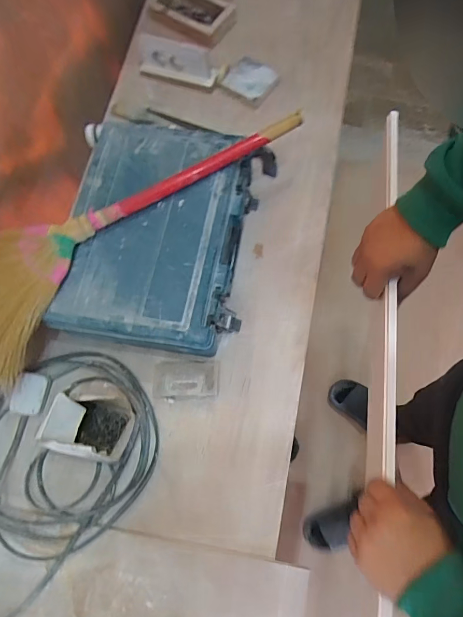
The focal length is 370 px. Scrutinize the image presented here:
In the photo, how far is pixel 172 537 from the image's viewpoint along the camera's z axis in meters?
0.651

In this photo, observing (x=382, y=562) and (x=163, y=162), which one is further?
(x=163, y=162)

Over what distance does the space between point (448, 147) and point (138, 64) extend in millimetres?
900

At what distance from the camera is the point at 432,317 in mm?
1339

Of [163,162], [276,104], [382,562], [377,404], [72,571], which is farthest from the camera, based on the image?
[377,404]

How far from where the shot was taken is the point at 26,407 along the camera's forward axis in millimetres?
760

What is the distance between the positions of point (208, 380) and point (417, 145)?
4.191 feet

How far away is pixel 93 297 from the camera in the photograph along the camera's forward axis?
0.737 metres

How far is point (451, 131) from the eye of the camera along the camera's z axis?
144.6 centimetres

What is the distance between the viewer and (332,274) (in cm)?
145.5

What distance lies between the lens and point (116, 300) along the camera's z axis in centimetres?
73.5

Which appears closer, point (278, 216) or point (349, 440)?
point (278, 216)

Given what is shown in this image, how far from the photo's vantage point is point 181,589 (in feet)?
2.001

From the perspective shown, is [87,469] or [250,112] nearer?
[87,469]

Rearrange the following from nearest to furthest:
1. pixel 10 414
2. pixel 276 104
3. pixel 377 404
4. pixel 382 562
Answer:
pixel 382 562
pixel 10 414
pixel 276 104
pixel 377 404

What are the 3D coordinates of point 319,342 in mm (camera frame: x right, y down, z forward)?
(298, 118, 1205)

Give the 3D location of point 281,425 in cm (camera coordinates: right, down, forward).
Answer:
(10.2, 23.8, 71.5)

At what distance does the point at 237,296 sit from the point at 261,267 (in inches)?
3.71

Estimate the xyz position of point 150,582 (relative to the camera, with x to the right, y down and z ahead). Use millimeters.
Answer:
(-143, 486, 619)

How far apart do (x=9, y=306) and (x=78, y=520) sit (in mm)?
419

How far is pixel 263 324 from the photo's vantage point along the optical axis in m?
0.800

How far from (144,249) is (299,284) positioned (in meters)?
0.336

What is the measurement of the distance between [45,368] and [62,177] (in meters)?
0.540
